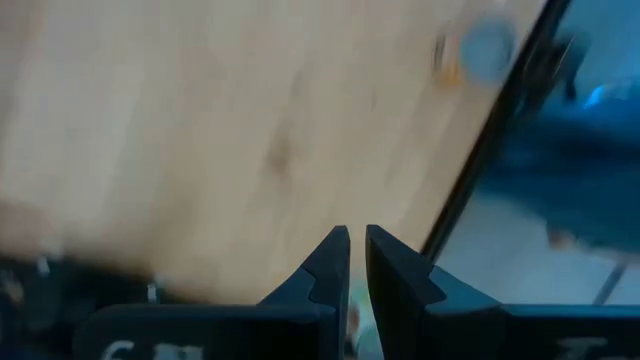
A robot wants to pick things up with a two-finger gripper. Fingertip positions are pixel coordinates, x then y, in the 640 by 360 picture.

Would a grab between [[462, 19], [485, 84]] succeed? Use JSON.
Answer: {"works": true}

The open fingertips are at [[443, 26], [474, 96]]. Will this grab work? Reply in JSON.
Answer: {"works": true}

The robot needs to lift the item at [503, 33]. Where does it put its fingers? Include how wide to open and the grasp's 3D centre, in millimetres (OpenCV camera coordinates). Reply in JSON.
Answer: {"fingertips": [[467, 18], [469, 92]], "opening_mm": 78, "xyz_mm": [163, -141, 359]}

